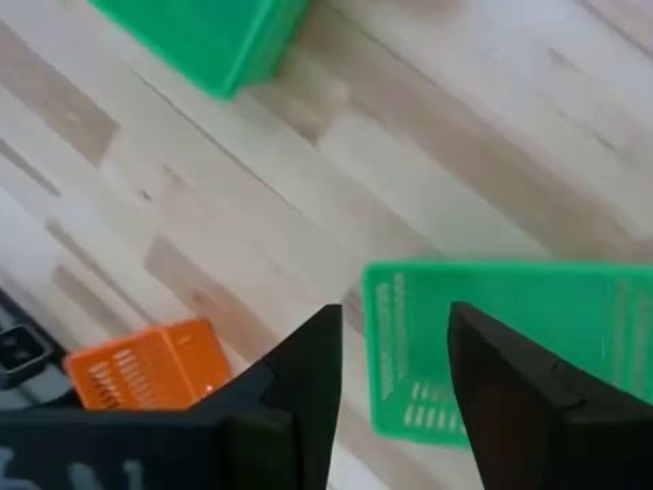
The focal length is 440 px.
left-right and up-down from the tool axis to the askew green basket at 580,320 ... Right by 5.3 in / down by 3.3 in.
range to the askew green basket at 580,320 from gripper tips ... 8.5 in.
